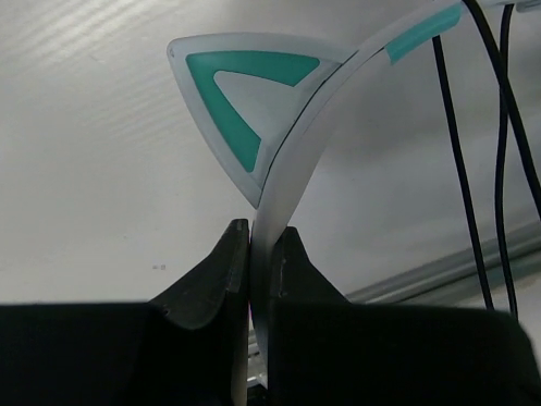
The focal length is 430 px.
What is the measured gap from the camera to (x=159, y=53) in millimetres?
219

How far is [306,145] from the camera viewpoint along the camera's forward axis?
0.12 m

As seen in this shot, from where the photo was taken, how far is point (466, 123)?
245 mm

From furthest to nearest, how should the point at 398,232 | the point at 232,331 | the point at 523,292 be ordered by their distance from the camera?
the point at 523,292 > the point at 398,232 > the point at 232,331

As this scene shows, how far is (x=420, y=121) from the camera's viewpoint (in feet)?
0.80

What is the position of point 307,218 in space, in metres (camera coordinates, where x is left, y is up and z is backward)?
(-0.024, -0.010, -0.276)

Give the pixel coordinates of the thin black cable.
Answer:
(502, 148)

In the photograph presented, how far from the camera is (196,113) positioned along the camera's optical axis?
0.12 meters

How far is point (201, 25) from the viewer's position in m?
0.21

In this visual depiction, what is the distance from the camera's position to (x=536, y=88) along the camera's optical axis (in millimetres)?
235

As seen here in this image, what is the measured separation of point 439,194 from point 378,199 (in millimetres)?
40

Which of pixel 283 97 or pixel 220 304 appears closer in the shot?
pixel 220 304

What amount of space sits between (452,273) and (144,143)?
0.755 ft

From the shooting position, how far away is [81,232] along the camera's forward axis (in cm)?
27.6

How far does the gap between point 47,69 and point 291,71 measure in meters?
0.17

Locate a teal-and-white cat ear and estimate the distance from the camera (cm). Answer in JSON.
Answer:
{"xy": [242, 94], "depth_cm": 11.7}

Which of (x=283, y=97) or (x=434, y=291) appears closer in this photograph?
(x=283, y=97)

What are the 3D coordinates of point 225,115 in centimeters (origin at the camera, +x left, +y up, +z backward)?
(1.2, 2.4, -11.9)

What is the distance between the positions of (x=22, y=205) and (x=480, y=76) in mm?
280
